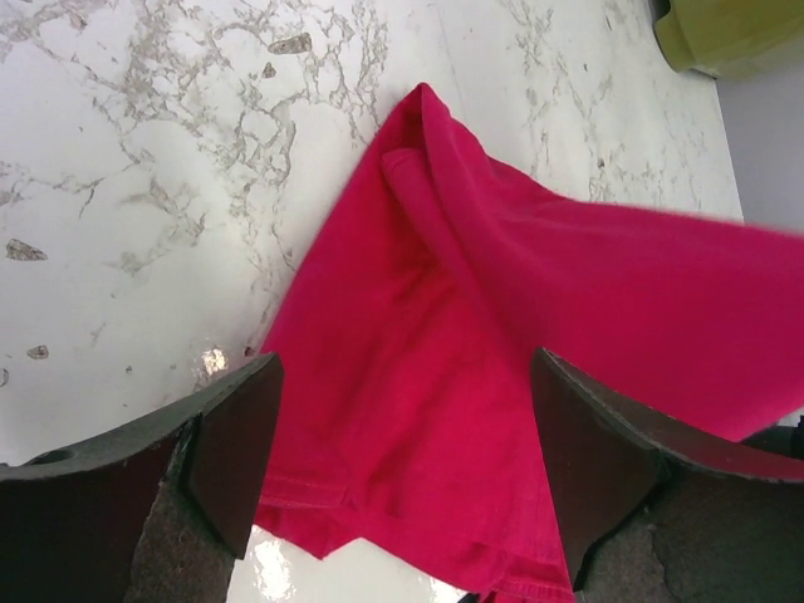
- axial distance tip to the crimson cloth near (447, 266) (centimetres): 8.6
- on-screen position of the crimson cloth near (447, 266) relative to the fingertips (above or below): above
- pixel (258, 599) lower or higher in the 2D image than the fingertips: lower
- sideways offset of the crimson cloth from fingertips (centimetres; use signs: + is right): 2.1
